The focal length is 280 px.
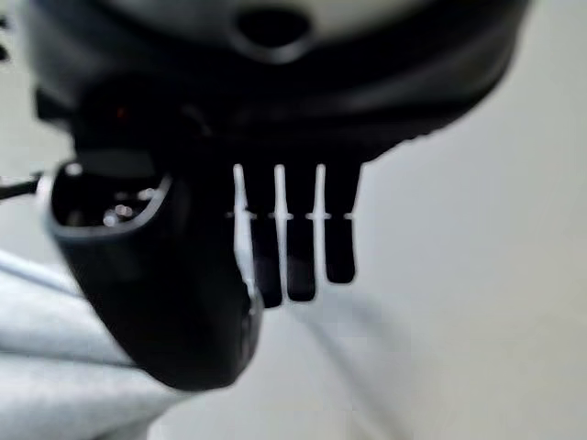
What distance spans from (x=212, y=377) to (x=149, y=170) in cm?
6.8

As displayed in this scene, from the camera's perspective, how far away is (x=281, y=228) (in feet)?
0.92

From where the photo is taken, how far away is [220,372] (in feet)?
0.30

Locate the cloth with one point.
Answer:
(55, 376)

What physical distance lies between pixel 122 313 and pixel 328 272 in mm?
106

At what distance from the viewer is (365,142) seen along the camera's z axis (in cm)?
7.3

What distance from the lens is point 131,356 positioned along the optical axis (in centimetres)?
8.5

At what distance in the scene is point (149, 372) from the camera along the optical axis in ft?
0.29

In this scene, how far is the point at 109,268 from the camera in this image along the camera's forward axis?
0.06 meters

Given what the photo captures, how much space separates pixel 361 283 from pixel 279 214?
7.86 inches

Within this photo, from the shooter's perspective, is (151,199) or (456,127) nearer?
(151,199)

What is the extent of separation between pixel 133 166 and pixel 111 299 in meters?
0.03

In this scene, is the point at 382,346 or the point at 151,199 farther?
the point at 382,346

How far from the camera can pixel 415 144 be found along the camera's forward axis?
0.38 meters

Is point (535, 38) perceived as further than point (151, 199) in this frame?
Yes

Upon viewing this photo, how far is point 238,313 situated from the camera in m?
0.10

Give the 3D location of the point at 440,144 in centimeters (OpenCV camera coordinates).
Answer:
(19.2, -11.2, 36.2)

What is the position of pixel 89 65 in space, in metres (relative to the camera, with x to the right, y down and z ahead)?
(-0.039, -0.031, 0.053)
